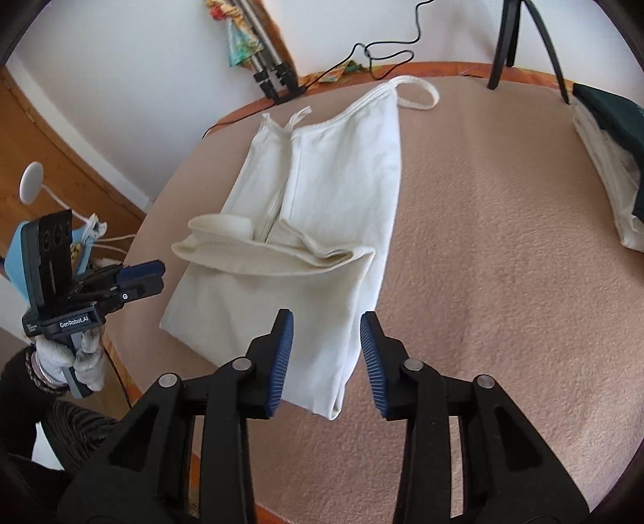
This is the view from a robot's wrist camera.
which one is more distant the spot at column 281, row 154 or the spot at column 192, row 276 the spot at column 281, row 154
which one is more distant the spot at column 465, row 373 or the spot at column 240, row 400 the spot at column 465, row 373
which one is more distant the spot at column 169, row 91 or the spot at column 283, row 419 the spot at column 169, row 91
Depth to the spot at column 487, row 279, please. 12.7 centimeters
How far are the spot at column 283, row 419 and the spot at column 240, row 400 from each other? 9.6 centimeters
